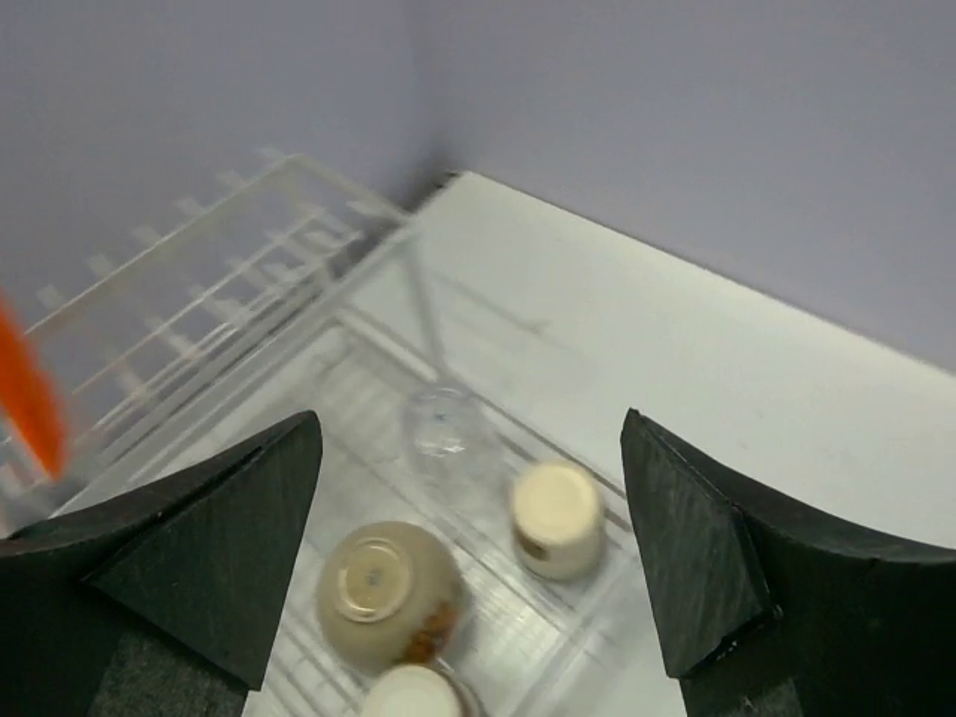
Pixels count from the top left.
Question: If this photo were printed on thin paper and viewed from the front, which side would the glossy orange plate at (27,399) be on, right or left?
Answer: left

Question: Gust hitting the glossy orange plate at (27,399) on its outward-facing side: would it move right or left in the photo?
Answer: right

